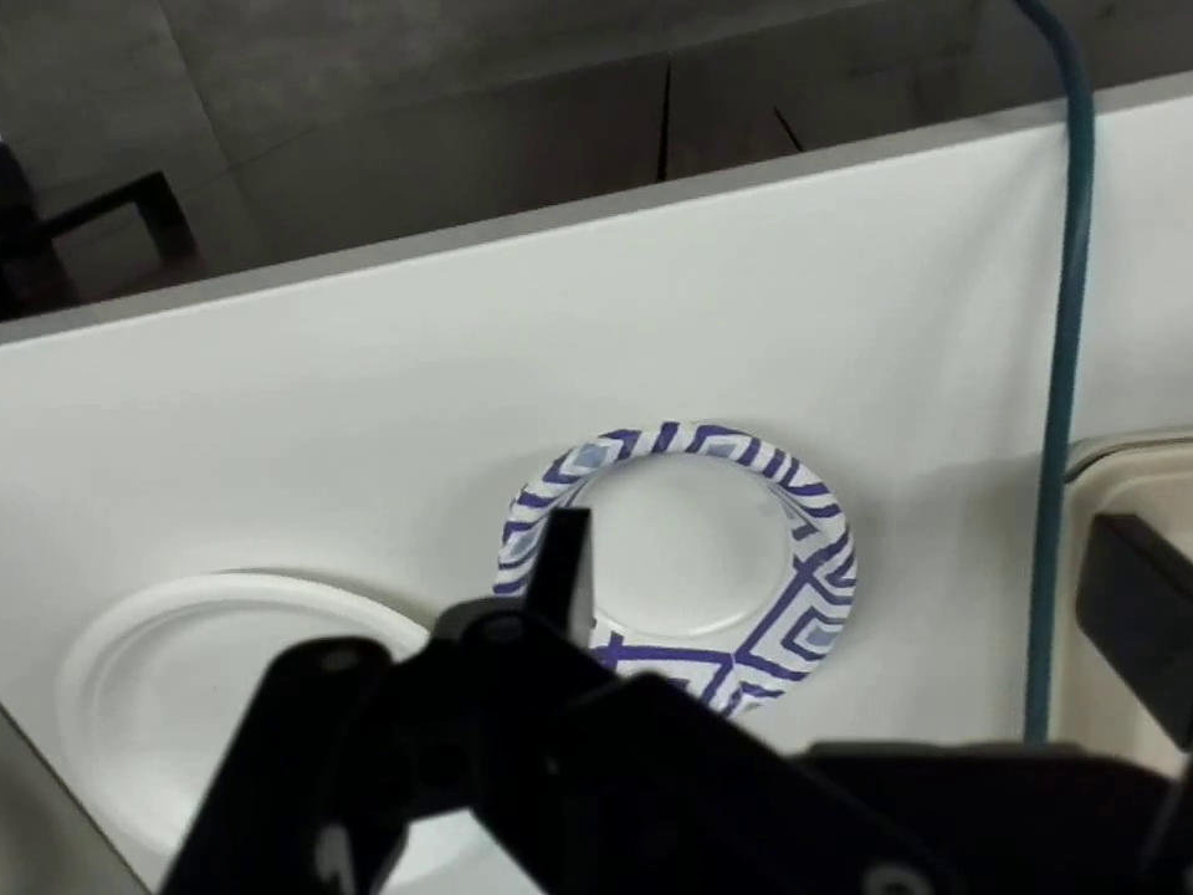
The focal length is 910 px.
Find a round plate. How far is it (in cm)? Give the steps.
Position in the image: (726, 555)
Endpoints: (524, 486), (845, 619)
Span in the image = √((845 − 524)² + (619 − 486)²) = 347 px
Real span ≈ 14.9 cm
Depth = focal length × real span / span in the image = 910 × 14.9 / 347 = 39.1 cm
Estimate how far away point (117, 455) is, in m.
0.39
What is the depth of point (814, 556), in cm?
38.8
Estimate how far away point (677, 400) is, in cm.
37.9
